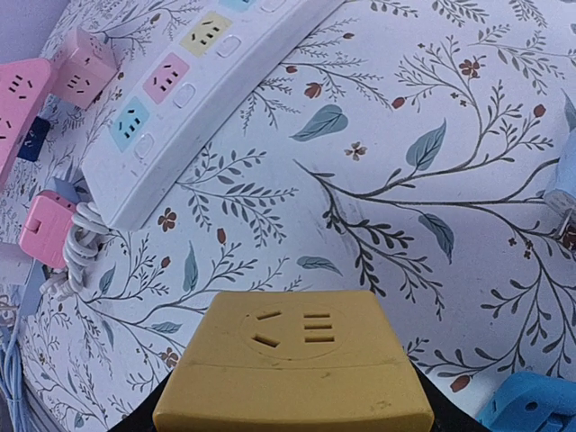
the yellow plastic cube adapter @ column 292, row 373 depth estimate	6 centimetres.
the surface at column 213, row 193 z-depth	19 centimetres.
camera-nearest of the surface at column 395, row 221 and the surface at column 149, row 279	The surface at column 395, row 221.
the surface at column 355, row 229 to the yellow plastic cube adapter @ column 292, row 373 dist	10 centimetres.
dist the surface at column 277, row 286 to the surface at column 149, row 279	10 centimetres.
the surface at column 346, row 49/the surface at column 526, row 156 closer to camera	The surface at column 526, row 156.
